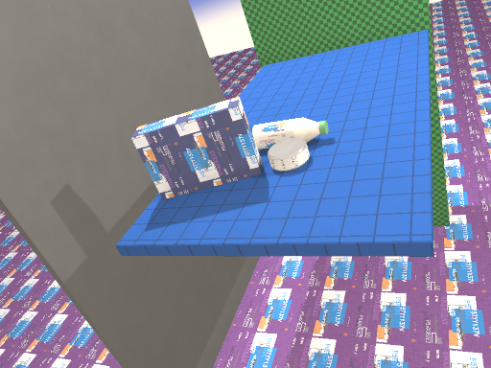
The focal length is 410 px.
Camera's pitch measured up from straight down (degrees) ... 61°
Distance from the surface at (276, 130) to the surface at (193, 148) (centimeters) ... 19.5 centimeters
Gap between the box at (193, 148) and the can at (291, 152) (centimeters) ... 2.1 centimeters
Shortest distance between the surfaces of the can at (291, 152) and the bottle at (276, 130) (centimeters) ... 0.8 centimeters
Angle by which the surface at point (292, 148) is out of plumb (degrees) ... 89°
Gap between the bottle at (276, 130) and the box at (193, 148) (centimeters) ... 4.0 centimeters
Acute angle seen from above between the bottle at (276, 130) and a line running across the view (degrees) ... 20°
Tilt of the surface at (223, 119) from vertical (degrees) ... 0°
